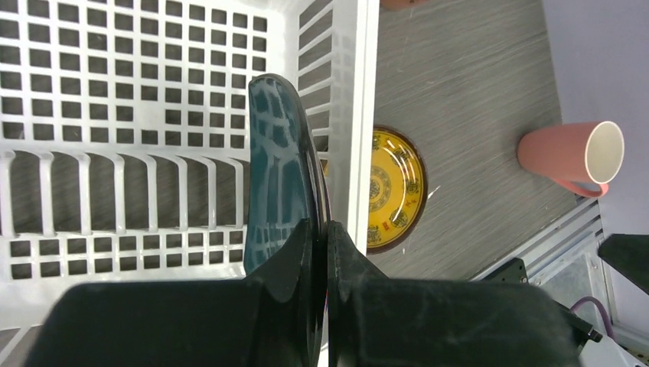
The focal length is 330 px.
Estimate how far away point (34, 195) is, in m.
0.275
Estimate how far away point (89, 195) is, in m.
0.289
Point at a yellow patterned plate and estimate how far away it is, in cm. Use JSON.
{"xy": [397, 177], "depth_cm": 40.8}
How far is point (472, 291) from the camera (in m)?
0.034
